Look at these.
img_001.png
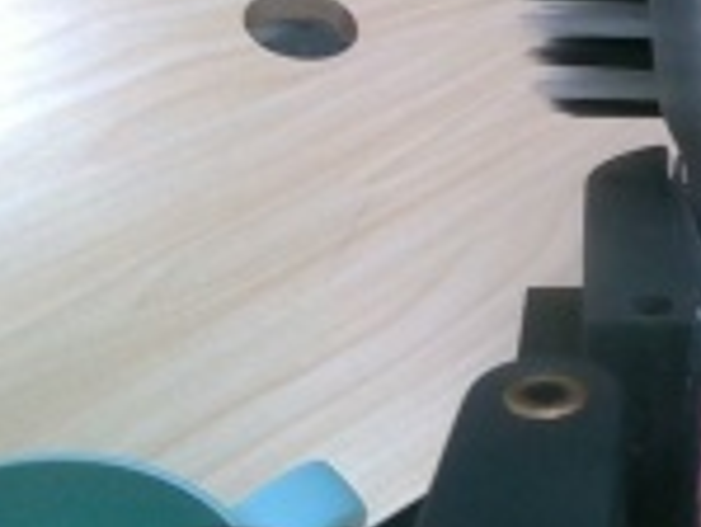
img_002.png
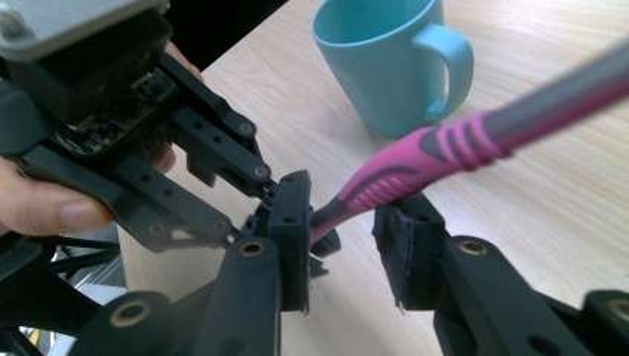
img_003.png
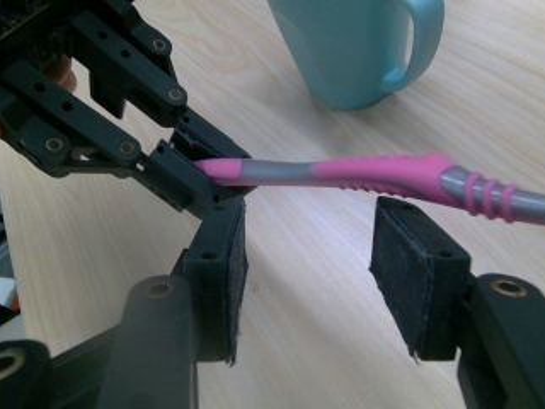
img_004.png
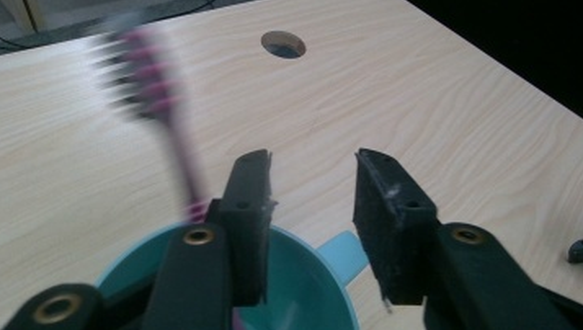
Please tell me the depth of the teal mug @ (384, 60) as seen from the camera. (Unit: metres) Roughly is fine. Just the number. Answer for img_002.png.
0.20

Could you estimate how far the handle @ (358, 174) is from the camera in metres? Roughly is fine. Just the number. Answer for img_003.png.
0.10

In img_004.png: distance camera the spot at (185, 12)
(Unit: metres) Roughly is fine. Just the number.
1.51

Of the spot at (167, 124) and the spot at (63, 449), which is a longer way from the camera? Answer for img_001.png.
spot at (167, 124)

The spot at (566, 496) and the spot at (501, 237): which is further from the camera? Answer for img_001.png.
spot at (501, 237)

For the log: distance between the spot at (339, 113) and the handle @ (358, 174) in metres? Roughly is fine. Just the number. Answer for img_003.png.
0.18

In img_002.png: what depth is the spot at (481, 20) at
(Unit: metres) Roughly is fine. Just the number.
0.30

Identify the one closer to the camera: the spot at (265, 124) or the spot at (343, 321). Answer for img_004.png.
spot at (343, 321)

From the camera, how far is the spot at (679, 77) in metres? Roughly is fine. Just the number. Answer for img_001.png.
0.08

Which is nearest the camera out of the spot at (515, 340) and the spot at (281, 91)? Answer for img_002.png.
spot at (515, 340)

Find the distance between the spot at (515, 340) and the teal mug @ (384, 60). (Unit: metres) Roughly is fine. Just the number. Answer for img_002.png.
0.18

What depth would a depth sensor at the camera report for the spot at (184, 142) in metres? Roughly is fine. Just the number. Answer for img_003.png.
0.15

